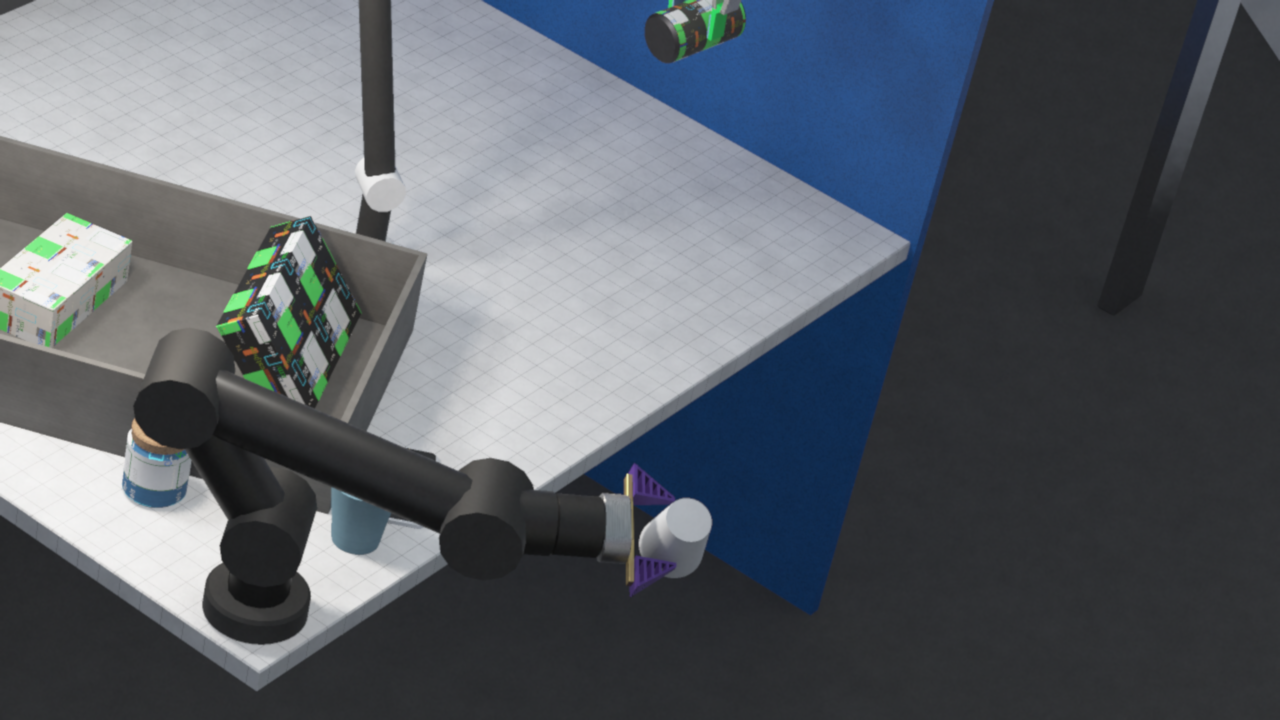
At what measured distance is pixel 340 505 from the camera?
397.9 centimetres

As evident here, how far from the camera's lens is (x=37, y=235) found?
4.402 metres

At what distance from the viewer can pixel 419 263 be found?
4.307m

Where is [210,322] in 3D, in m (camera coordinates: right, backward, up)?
(-0.532, -4.324, 0.046)

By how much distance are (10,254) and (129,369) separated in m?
0.264

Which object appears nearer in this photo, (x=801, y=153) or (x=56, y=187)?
(x=56, y=187)

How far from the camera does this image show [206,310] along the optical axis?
14.247ft

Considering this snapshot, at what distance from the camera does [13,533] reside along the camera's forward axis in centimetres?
497.2

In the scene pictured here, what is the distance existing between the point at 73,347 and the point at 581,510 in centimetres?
81.9

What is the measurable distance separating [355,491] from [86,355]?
64.1cm

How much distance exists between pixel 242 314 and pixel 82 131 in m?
0.624

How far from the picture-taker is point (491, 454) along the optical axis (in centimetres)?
422.2

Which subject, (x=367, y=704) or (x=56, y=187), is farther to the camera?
(x=367, y=704)

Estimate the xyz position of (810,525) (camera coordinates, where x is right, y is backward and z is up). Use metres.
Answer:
(0.249, -5.098, -0.242)

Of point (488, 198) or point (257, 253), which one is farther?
point (488, 198)

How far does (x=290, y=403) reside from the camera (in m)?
3.723

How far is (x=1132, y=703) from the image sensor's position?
514.5cm

